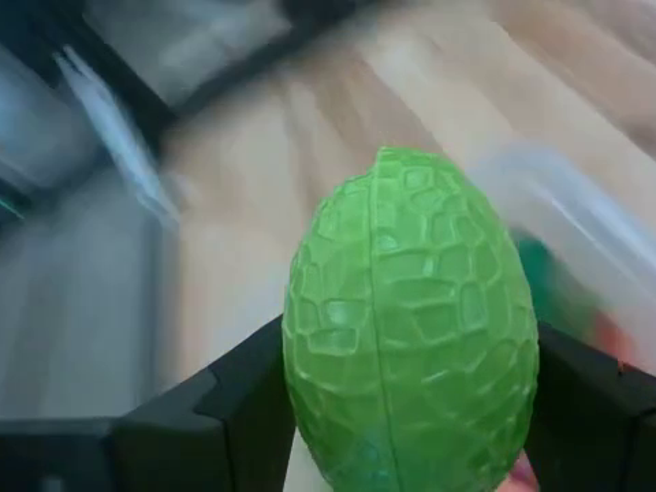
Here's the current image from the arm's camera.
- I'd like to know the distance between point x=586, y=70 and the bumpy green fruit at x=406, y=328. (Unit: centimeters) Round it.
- about 30 cm
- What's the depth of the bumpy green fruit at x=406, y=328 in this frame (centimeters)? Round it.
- about 7 cm
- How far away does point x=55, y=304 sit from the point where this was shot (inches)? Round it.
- about 18 in
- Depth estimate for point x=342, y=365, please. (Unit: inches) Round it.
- about 3 in
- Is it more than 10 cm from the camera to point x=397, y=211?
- no
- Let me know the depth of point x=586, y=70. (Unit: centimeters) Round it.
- about 28 cm
